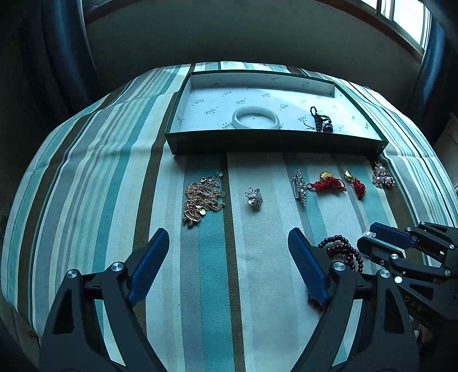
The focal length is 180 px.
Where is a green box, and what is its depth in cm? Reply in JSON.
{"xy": [274, 141], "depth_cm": 19.8}
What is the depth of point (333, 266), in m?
0.068
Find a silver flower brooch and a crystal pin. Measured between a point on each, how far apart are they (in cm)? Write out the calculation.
Silver flower brooch: at (253, 197), depth ≈ 16.6 cm
Crystal pin: at (300, 186), depth ≈ 17.4 cm
Difference in the image plane ≈ 5.3 cm
Depth difference = 17.4 − 16.6 = 0.8 cm
Distance = √(difference in the image plane² + depth difference²) = √(5.3² + 0.8²) = 5.4 cm
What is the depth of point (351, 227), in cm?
15.4
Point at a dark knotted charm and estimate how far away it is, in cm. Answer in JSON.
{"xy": [321, 120], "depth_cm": 24.5}
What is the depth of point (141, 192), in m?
0.180
